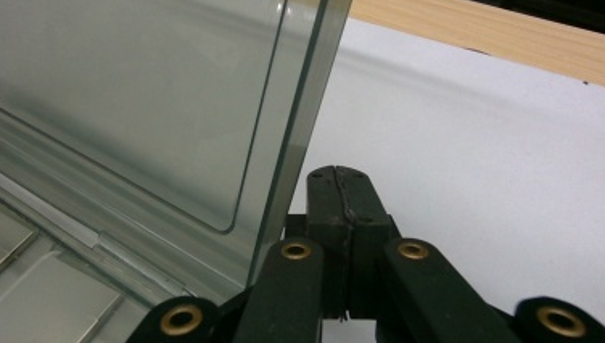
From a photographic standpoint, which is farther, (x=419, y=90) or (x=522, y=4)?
(x=522, y=4)

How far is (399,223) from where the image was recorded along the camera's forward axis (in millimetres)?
139

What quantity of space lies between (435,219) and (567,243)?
50 millimetres

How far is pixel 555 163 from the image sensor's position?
0.502 ft

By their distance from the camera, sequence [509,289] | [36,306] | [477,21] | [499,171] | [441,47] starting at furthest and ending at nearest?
[477,21]
[441,47]
[499,171]
[509,289]
[36,306]

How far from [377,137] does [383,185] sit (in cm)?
2.7

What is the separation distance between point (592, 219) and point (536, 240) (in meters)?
0.027

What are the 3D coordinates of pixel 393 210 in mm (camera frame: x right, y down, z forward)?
(37, 16, 143)

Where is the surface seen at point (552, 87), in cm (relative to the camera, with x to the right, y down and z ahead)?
(12.9, -4.3, 17.8)

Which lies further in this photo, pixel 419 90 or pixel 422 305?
pixel 419 90

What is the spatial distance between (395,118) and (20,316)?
157mm

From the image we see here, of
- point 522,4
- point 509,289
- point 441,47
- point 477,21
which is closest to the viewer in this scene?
point 509,289

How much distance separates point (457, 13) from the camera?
0.261 m

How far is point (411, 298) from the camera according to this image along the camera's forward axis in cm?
5.8

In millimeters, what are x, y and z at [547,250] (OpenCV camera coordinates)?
(93, 30, 131)

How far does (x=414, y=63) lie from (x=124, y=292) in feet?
0.575

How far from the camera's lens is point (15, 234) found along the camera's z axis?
131mm

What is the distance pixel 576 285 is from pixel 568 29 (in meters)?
0.209

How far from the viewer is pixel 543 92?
0.177 meters

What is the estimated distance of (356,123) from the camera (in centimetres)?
17.0

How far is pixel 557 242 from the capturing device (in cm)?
13.3

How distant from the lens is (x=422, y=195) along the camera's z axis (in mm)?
147

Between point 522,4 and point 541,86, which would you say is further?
point 522,4
